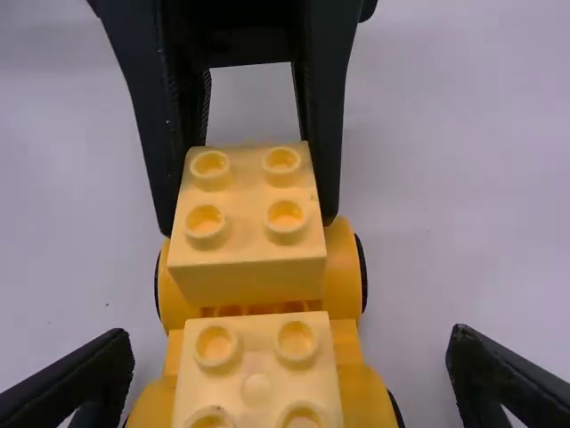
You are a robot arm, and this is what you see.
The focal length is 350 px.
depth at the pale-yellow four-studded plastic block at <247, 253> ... 7.4 cm
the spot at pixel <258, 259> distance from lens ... 7.3 cm
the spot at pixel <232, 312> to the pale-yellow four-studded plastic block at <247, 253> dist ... 2.2 cm
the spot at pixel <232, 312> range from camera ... 8.7 cm
